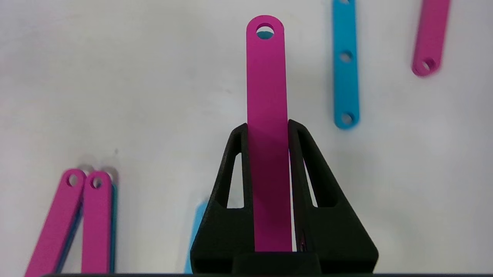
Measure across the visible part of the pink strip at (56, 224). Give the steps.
True span ~ 2.0 cm
Endpoints: (45, 220), (70, 230)
Apparent span = sqrt((70 - 45)**2 + (230 - 220)**2) = 27 px
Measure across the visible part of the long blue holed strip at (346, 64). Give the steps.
True span ~ 1.8 cm
Endpoints: (333, 64), (357, 64)
Apparent span = 357 - 333 = 24 px
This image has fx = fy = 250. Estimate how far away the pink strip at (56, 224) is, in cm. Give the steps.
Depth = focal length * true span / apparent span = 250 * 2.0 / 27 = 18.5 cm
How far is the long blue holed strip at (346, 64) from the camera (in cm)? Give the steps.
Depth = focal length * true span / apparent span = 250 * 1.8 / 24 = 18.8 cm
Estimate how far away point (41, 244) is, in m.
0.185
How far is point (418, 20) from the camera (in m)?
0.203
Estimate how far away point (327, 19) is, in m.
0.209
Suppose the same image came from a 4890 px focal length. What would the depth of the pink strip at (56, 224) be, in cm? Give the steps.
Depth = focal length * true span / apparent span = 4890 * 2.0 / 27 = 362.2 cm
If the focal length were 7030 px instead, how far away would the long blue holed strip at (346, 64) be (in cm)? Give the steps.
Depth = focal length * true span / apparent span = 7030 * 1.8 / 24 = 527.2 cm
